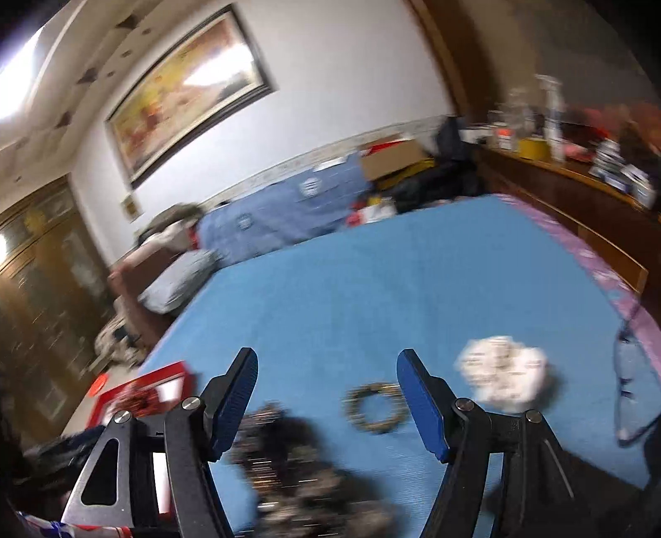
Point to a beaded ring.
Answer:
(374,408)

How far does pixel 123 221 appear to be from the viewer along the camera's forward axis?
2395 mm

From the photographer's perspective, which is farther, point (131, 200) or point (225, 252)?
point (131, 200)

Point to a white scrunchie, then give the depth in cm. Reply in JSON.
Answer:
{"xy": [504, 375], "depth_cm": 16.0}

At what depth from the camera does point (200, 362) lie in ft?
1.242

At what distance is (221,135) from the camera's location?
5.805ft

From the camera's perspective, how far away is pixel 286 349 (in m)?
0.343

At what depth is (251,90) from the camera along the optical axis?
60.65 inches

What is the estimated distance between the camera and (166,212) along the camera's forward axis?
72.68 inches

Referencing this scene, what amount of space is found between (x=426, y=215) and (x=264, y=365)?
482mm

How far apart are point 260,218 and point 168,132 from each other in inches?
53.29

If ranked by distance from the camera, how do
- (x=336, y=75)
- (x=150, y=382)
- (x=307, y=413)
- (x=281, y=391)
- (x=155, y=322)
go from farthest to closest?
(x=155, y=322) > (x=336, y=75) > (x=150, y=382) > (x=281, y=391) > (x=307, y=413)

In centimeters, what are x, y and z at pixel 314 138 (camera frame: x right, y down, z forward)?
(-11.7, -96.3, 170.9)

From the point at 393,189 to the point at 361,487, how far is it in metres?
1.241

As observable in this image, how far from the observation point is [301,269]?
557 mm

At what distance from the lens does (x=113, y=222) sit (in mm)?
2428

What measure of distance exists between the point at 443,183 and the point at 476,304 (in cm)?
106.8

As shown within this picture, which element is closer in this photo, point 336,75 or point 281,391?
point 281,391

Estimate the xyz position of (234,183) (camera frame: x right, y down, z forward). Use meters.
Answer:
(-0.815, -0.733, 1.986)
